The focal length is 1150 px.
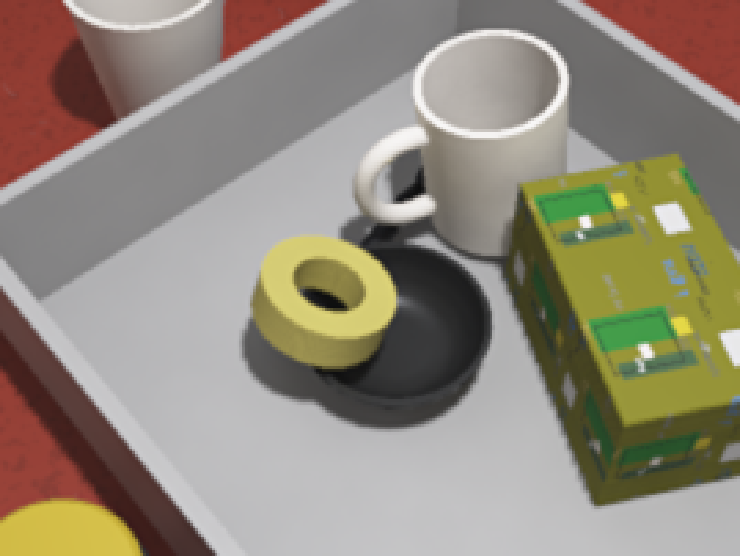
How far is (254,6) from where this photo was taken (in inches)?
26.41

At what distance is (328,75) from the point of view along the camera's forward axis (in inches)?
23.05

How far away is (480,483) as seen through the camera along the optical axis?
1.601 ft

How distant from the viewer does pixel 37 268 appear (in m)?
0.526
